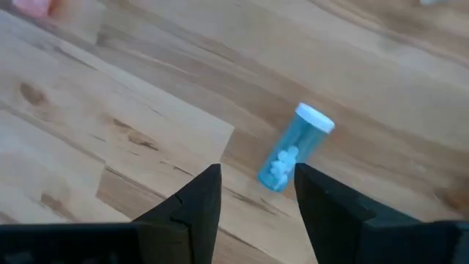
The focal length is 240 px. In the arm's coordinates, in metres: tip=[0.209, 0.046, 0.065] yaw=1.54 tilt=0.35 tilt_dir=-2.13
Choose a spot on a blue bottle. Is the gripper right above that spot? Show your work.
Blue bottle: at (293, 149)
Where the gripper would land: (282, 139)
Error right in the picture ≈ 0.008 m
Error up in the picture ≈ -0.006 m
Picture right, in the arm's axes = (cos(yaw), sin(yaw)) = (cos(1.54), sin(1.54)) = (0.031, 1.000)
Picture up, in the arm's axes = (-sin(yaw), cos(yaw)) = (-1.000, 0.031)
Move = error right × picture right + error up × picture up = 0.008 × (0.031, 1.000) + (-0.006) × (-1.000, 0.031) = (0.006, 0.008) m
Goal = tip + move = (0.209, 0.046) + (0.006, 0.008) = (0.215, 0.054) m
Length of the move = √(0.006² + 0.008²) = 0.010 m
Lined up (within 0.02 m)? 0.010 < 0.02, so yes
